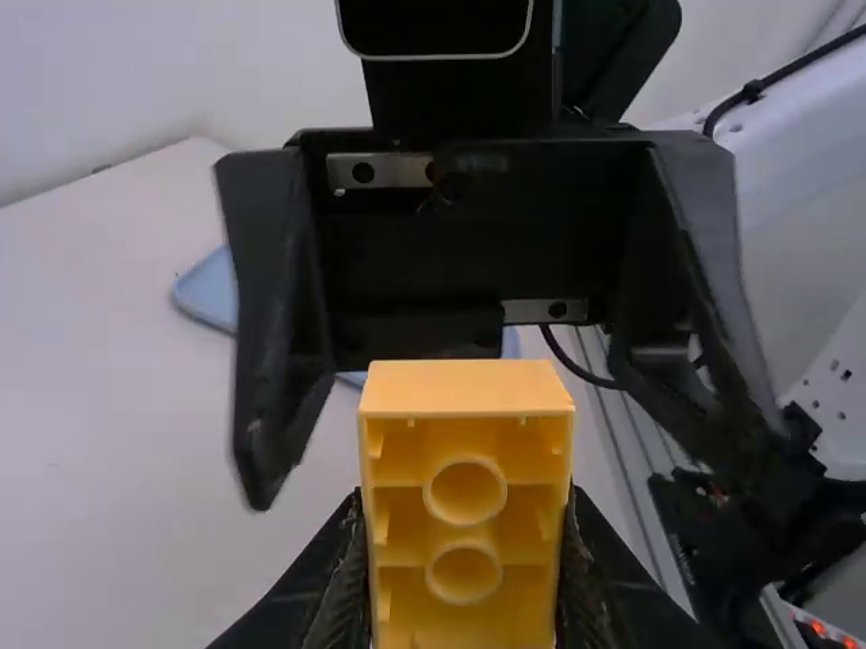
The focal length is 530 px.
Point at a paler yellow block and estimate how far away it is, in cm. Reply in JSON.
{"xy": [464, 442], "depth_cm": 8.2}
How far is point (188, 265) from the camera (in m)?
0.554
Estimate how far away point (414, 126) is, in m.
0.141
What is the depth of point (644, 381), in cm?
12.8
